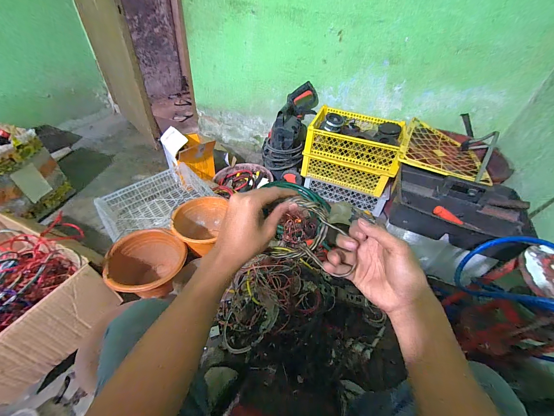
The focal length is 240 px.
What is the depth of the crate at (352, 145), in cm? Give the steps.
Opposite edges: (307, 131), (398, 150)
True span ~ 44.8 cm
Span in the image = sqrt((398 - 307)**2 + (150 - 131)**2) = 93 px
Depth = focal length * true span / span in the image = 240 * 44.8 / 93 = 115.6 cm
